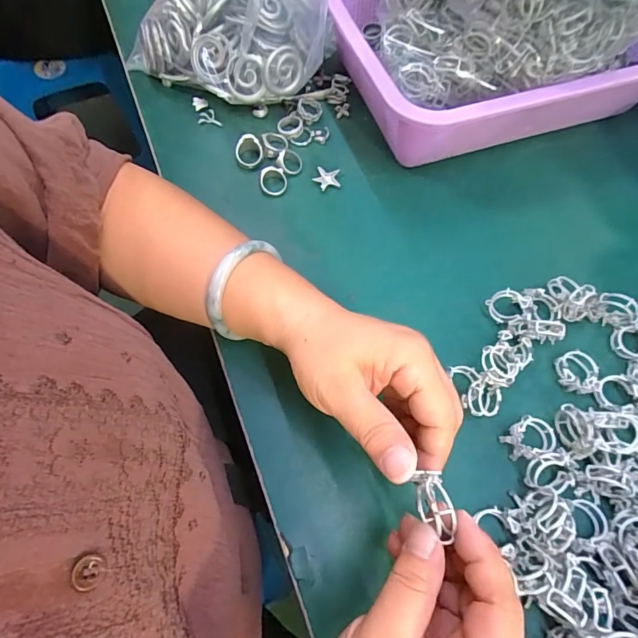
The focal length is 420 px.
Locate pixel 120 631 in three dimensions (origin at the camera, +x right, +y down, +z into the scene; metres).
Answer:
(-0.077, 0.121, 0.157)

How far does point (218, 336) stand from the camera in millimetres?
301

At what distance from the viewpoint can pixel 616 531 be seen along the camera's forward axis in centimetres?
25.9

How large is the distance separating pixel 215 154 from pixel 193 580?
13.01 inches

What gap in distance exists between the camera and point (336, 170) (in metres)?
0.37

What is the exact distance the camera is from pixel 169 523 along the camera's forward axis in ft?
0.68

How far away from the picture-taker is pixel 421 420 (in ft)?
0.71

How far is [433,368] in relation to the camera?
21.6 centimetres

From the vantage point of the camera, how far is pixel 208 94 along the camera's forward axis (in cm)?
38.6

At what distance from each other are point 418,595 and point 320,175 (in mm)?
307

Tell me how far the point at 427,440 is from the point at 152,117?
0.37 metres

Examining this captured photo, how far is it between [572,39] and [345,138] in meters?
0.18

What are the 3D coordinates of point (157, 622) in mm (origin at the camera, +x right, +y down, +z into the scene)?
(-68, 127, 171)

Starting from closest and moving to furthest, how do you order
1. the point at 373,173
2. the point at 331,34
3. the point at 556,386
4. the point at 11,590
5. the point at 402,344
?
1. the point at 11,590
2. the point at 402,344
3. the point at 556,386
4. the point at 373,173
5. the point at 331,34

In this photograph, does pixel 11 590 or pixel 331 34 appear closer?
pixel 11 590

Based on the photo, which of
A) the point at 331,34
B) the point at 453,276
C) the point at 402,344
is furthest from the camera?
the point at 331,34

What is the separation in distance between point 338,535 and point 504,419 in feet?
0.45

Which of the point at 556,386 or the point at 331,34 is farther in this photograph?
the point at 331,34

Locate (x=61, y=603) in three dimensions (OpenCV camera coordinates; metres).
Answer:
(-0.094, 0.104, 0.146)

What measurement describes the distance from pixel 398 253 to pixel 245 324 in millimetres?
154

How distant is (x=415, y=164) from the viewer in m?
0.37

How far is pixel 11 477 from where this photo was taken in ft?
0.48

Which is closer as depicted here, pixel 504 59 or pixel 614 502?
pixel 614 502
